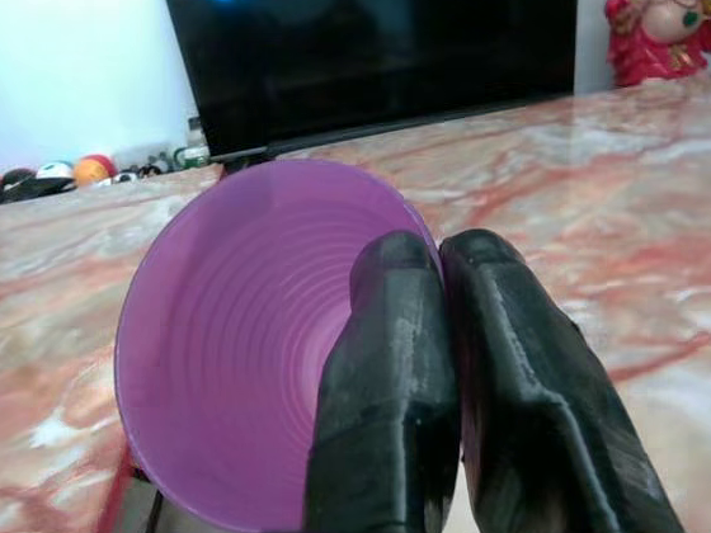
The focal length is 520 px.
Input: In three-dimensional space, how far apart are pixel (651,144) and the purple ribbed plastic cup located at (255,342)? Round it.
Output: About 0.72 m, straight-line.
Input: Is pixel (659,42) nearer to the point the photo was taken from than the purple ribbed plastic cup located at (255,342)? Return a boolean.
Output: false
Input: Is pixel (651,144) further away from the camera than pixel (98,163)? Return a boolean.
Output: false
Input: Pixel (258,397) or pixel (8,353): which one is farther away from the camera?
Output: It would be pixel (8,353).
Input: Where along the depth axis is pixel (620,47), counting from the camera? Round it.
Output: The depth is 1.11 m.
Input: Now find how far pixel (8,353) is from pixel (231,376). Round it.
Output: 0.41 m
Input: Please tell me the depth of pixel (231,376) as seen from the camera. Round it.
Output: That's 0.13 m.
